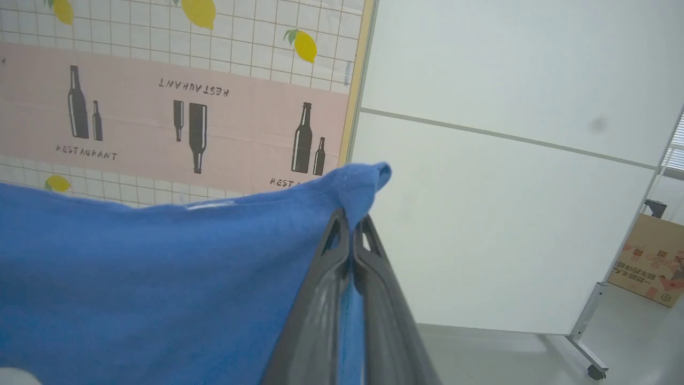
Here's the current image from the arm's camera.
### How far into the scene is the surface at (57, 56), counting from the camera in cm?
Roughly 61.7 centimetres from the viewpoint.

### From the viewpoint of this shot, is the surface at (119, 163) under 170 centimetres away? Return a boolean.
True

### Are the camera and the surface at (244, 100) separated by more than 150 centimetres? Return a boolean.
False

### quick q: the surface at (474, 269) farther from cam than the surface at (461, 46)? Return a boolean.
True

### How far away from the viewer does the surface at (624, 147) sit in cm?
Looks like 89.3 centimetres.

